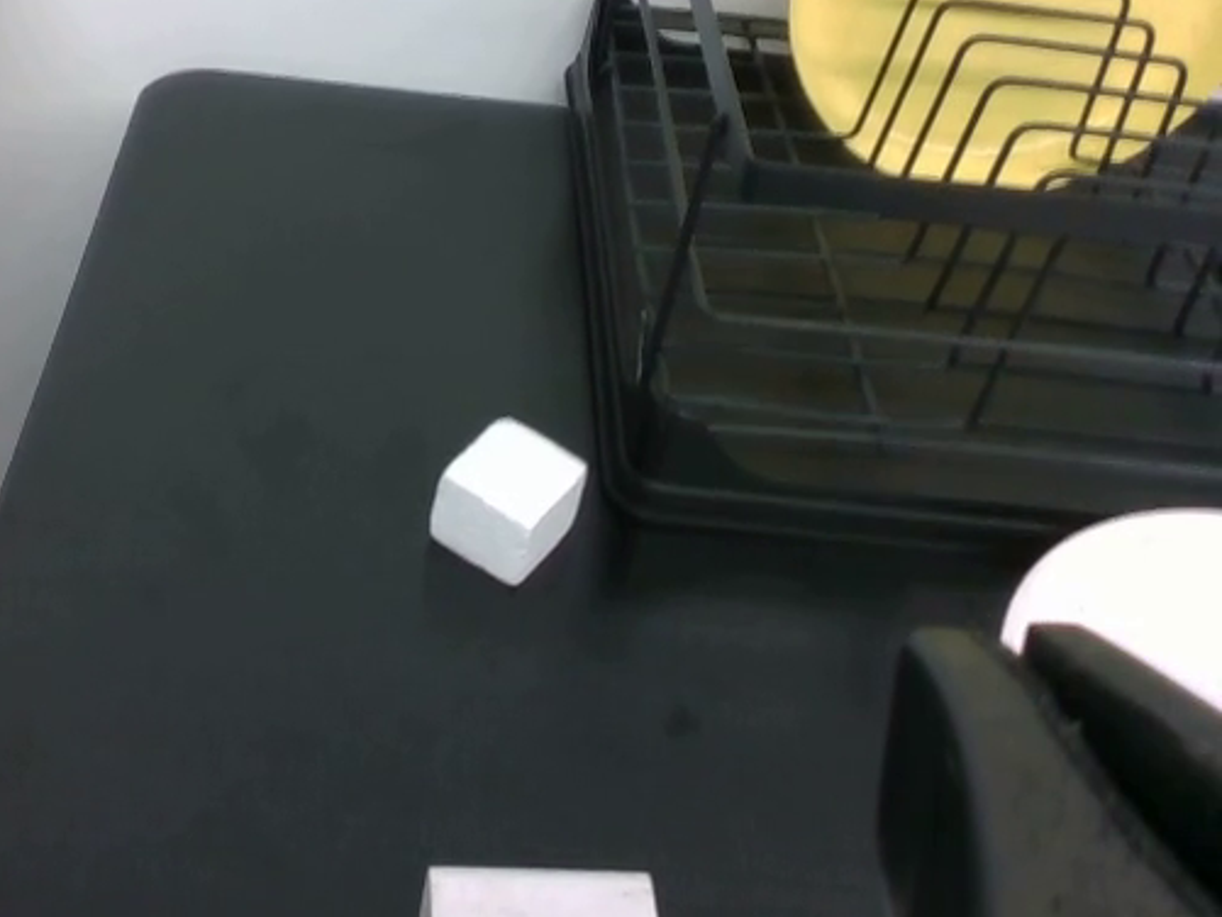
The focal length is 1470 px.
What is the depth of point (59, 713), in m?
0.410
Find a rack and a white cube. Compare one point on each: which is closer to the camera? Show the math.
Rack: at (808, 398), depth ≈ 51.8 cm
White cube: at (508, 491), depth ≈ 45.7 cm
Comparison: 45.7 < 51.8
Closer: white cube
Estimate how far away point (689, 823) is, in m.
0.404
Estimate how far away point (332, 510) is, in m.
0.483
